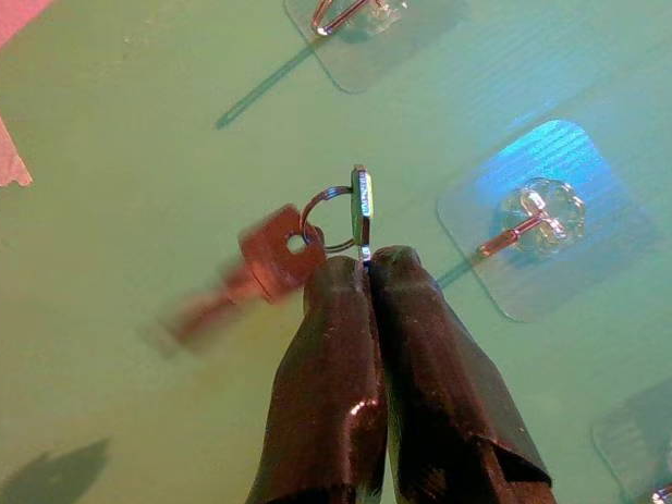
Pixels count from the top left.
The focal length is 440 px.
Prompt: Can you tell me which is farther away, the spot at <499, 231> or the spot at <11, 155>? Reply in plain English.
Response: Between the spot at <499, 231> and the spot at <11, 155>, the greater distance from the camera belongs to the spot at <11, 155>.

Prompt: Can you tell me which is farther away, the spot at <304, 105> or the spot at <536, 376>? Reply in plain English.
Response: Between the spot at <304, 105> and the spot at <536, 376>, the greater distance from the camera belongs to the spot at <304, 105>.

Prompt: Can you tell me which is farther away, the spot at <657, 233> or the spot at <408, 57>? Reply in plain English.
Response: Between the spot at <657, 233> and the spot at <408, 57>, the greater distance from the camera belongs to the spot at <408, 57>.

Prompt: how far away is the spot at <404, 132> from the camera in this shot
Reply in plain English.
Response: From the look of it, the spot at <404, 132> is 16.7 centimetres from the camera.

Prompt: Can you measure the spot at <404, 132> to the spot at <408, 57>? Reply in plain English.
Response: The actual distance between the spot at <404, 132> and the spot at <408, 57> is close to 3.0 centimetres.

